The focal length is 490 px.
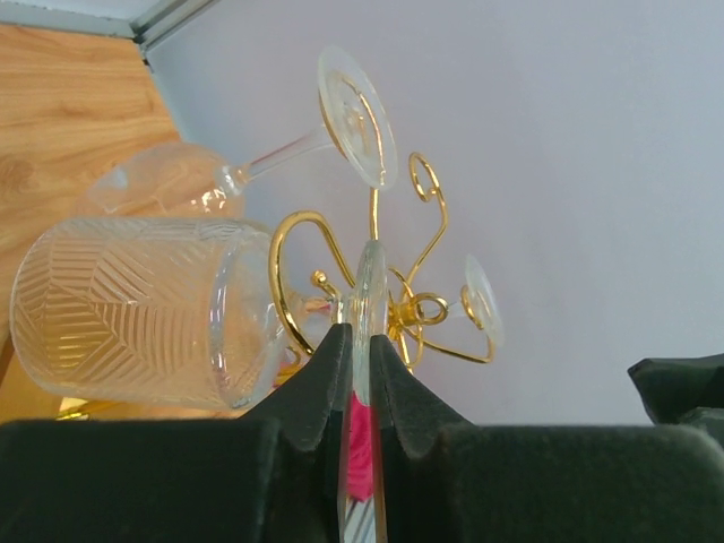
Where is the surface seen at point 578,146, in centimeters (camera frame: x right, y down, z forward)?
(25.1, -14.5, 56.5)

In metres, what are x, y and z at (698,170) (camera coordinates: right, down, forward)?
(0.371, -0.112, 0.534)

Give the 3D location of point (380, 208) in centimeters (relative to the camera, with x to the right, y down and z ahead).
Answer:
(2.5, -8.5, 66.5)

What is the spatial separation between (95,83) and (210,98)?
169 millimetres

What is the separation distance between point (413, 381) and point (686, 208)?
585 mm

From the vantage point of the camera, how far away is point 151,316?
13.2 cm

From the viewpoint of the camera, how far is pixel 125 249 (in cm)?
14.1

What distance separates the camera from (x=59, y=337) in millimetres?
133

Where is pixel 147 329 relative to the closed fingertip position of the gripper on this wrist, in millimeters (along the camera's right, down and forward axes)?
(-58, -4, -17)

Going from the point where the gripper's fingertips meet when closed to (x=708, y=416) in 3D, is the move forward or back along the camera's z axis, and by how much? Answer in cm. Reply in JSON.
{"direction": "forward", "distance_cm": 6.6}

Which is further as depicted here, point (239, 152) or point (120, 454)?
point (239, 152)

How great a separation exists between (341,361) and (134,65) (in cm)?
63.2

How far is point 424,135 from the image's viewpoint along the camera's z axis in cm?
61.5

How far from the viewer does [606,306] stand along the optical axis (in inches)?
24.30

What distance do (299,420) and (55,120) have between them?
0.529 metres

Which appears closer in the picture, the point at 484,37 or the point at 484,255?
the point at 484,37

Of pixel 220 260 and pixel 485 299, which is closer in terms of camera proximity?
pixel 220 260

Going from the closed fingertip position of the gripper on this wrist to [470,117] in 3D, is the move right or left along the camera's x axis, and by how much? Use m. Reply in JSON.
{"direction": "right", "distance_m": 0.131}

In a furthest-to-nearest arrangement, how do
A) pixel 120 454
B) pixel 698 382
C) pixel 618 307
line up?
pixel 618 307, pixel 698 382, pixel 120 454

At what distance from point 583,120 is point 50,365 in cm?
57.4

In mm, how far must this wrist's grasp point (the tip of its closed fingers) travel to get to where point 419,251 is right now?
528

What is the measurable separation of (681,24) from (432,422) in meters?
0.592

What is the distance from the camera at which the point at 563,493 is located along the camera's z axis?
31 mm

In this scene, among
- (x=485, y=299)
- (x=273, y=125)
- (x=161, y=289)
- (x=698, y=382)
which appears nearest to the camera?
(x=161, y=289)

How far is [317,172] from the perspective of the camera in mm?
675

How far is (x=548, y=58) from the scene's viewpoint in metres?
0.545

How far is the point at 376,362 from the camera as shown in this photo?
111 millimetres
